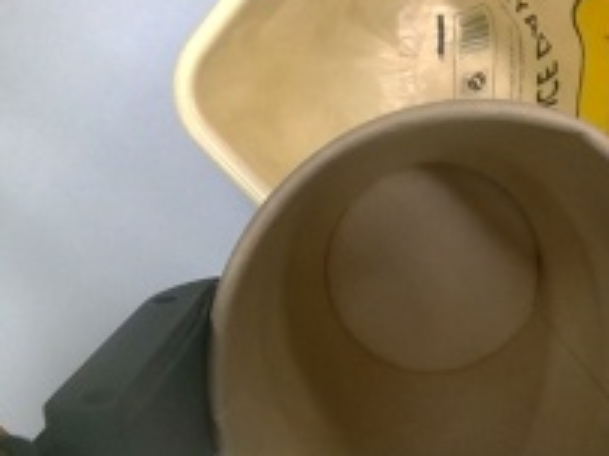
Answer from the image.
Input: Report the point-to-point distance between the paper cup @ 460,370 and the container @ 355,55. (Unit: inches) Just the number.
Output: 9.6
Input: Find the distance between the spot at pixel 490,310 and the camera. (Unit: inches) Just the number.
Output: 6.5
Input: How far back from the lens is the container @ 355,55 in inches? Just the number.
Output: 14.6
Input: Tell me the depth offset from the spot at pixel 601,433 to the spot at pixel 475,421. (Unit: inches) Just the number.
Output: 1.6
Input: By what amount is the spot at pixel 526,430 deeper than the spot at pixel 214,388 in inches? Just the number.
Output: 1.8
